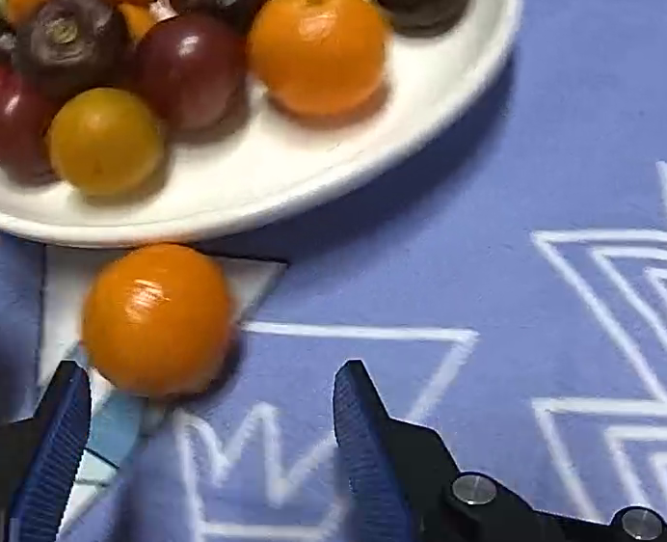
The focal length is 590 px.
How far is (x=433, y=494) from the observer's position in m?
0.086

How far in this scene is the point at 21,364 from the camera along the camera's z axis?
0.563 feet

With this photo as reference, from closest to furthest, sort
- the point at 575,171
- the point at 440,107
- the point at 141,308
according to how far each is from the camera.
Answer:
the point at 141,308 < the point at 440,107 < the point at 575,171

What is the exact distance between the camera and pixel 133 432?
0.511 ft

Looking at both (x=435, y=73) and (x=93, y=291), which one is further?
(x=435, y=73)

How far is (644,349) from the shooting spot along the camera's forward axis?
0.489 feet

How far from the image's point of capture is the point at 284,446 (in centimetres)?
15.0

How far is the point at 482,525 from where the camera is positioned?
0.252ft

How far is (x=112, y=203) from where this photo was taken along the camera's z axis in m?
0.192

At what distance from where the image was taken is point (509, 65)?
213 millimetres

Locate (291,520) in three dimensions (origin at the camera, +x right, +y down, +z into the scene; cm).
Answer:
(-0.8, 6.2, 13.9)

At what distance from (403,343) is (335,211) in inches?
1.99

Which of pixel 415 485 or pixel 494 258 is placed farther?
pixel 494 258

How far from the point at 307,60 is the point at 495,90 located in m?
0.075

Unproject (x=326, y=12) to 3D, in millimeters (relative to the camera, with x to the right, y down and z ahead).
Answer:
(0, -80, 174)

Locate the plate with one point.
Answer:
(486,32)

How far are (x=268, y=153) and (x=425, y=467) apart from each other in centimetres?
13.2

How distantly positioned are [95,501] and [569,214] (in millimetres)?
162
